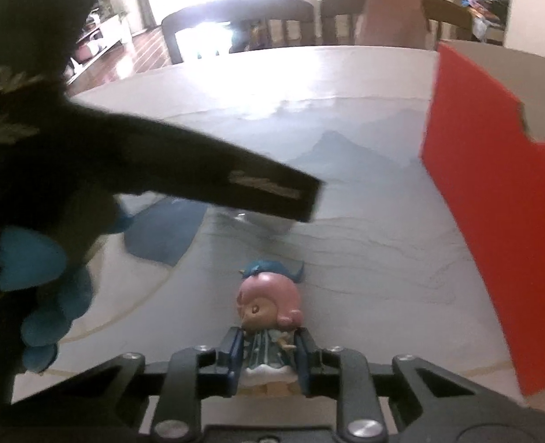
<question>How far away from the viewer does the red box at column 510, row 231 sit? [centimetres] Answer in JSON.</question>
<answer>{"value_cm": 15.0}</answer>
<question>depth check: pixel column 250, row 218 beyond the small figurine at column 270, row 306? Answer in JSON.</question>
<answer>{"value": true}</answer>
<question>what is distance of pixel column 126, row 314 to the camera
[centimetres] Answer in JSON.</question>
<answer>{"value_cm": 20.0}</answer>
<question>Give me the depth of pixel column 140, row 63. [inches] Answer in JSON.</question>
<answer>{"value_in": 116.0}</answer>
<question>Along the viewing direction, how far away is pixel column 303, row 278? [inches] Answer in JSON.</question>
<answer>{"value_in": 8.0}</answer>
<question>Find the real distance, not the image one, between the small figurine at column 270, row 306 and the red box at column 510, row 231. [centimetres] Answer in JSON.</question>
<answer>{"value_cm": 14.1}</answer>
